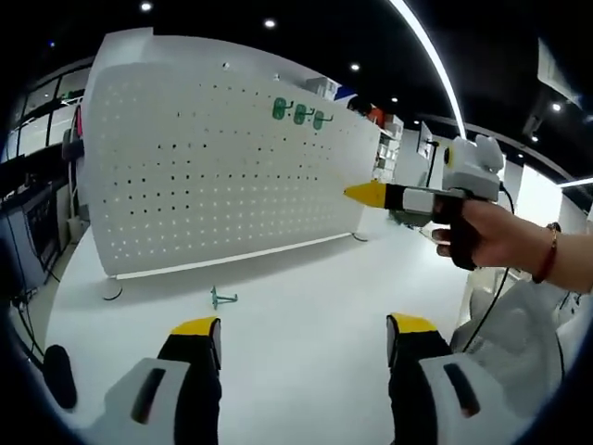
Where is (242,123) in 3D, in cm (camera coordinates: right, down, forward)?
(-10.1, -17.8, 29.4)

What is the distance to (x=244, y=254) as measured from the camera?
411 mm

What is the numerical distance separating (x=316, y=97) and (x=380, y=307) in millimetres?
448

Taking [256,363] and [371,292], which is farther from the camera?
[371,292]

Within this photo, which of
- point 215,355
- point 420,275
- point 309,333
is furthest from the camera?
point 420,275

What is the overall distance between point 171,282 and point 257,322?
17.4cm

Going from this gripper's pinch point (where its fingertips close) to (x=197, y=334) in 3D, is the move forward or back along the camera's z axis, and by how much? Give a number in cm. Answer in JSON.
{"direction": "back", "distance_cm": 4.5}

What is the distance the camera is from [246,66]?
2019mm

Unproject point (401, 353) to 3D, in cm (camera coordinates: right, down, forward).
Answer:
(4.5, 5.7, 6.6)

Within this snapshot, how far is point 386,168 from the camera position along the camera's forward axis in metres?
4.213

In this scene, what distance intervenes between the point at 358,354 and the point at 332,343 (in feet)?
0.140

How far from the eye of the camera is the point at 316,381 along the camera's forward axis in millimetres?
186

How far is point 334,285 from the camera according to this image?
382mm

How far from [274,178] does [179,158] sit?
19.1cm

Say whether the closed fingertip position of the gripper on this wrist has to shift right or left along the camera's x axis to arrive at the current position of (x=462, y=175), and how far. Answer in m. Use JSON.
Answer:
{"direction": "right", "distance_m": 0.166}

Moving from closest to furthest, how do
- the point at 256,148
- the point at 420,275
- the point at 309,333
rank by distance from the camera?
the point at 309,333 → the point at 256,148 → the point at 420,275

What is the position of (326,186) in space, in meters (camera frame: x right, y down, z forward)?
(0.065, -0.101, 0.484)

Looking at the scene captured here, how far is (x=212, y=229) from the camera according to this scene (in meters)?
0.343

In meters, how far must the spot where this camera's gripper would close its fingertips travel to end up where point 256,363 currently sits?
0.150

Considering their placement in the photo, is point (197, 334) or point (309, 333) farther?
point (309, 333)

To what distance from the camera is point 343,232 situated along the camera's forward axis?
2.024 ft

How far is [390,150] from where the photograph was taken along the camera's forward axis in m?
4.119

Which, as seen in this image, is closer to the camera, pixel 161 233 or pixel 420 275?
pixel 161 233

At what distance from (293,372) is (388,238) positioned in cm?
60.1

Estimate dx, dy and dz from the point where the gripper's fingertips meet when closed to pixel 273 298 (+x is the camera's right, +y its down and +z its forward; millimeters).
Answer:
(-44, 73, 194)

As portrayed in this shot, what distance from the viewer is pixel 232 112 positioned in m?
0.274

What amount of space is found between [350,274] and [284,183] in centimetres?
24.9
